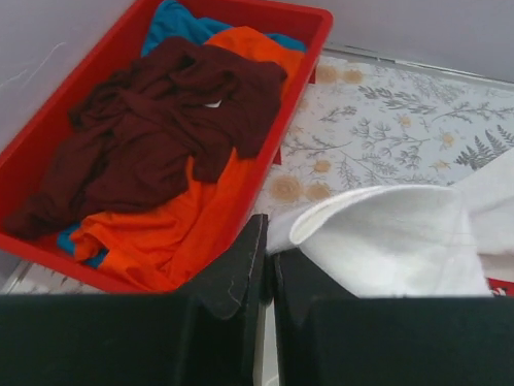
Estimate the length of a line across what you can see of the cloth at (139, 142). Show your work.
True size ≈ 35.4 cm
Opposite edges: (7, 229), (265, 62)
Apparent size = √((265 - 7)² + (229 - 62)²) = 307 px
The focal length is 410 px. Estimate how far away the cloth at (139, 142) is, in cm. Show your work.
Distance from the camera = focal length × true size / apparent size = 410 × 35.4 / 307 = 47.3 cm
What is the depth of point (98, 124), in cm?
49.9
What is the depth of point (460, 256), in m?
0.17
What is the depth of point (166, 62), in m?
0.53
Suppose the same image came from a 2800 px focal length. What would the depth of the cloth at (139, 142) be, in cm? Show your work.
Distance from the camera = focal length × true size / apparent size = 2800 × 35.4 / 307 = 322.9 cm
